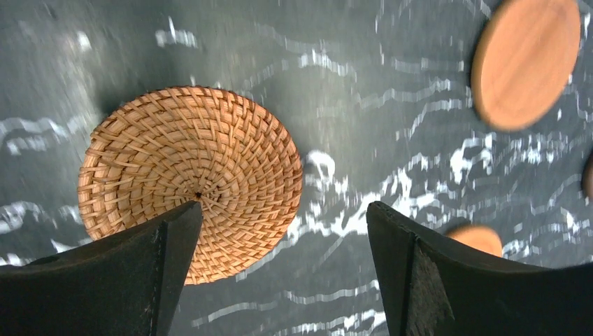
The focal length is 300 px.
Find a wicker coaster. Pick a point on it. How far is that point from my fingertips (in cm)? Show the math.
Where the fingertips would meet: at (281, 207), depth ≈ 14.9 cm
Wicker coaster: at (190, 143), depth ≈ 14.2 cm
Forward = object depth - fingertip depth = 14.2 - 14.9 = -0.7 cm
Right of the fingertips ≈ -4.2 cm
Down from the fingertips ≈ -3.0 cm
Distance = √(forward² + right² + down²) = √((-0.7)² + (-4.2)² + (-3.0)²) = 5.2 cm
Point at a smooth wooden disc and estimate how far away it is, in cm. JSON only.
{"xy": [528, 45], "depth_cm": 19.3}
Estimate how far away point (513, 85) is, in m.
0.201
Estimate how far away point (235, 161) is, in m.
0.149
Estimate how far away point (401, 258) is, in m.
0.102
